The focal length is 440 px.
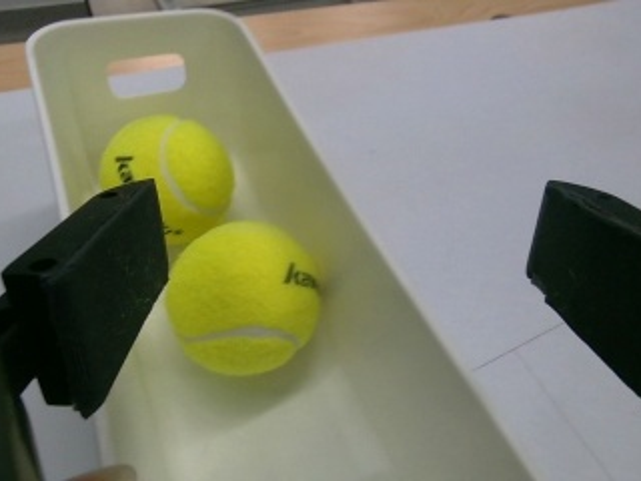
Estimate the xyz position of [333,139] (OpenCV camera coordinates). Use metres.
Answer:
(0.009, -0.072, 0.307)

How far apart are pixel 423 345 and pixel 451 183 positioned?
18.5 cm

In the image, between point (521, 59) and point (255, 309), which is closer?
point (255, 309)

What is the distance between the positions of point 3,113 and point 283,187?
0.718 ft

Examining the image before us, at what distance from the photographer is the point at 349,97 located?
34.1 centimetres

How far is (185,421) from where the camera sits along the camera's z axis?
0.188 m

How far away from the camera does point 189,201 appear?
0.666ft

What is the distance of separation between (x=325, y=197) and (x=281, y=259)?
31mm

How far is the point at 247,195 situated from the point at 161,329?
8.6 centimetres

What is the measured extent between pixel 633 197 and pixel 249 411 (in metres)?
0.315

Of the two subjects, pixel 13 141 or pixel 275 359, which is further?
pixel 13 141

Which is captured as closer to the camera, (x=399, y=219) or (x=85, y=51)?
(x=85, y=51)

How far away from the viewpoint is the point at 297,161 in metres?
0.184

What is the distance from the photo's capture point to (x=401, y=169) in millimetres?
299

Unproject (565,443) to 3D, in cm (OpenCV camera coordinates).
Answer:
(11.7, 9.7, 20.5)

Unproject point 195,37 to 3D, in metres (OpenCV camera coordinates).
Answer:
(-0.065, -0.106, 0.225)

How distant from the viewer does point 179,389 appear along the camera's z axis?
0.640 feet

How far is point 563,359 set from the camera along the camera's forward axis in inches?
9.14

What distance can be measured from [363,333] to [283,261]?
0.043 m

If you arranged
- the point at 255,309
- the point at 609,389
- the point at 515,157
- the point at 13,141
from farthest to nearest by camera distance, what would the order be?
the point at 515,157 > the point at 13,141 > the point at 609,389 > the point at 255,309

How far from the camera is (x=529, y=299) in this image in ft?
0.825

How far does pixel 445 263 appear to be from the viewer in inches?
10.13

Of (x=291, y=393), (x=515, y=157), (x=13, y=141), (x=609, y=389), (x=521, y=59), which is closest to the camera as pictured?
(x=291, y=393)
